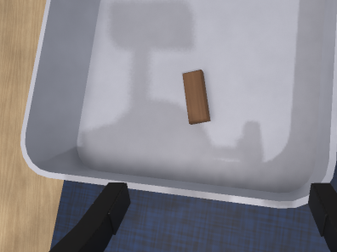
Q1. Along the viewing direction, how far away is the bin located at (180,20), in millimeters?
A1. 284

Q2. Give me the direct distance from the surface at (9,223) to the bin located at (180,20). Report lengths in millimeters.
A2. 283

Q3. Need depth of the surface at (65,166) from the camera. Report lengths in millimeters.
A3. 272

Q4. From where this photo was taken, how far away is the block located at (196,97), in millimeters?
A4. 254

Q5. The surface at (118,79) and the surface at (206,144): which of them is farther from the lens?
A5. surface at (118,79)

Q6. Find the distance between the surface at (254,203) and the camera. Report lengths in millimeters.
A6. 173

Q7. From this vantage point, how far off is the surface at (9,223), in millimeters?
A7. 328

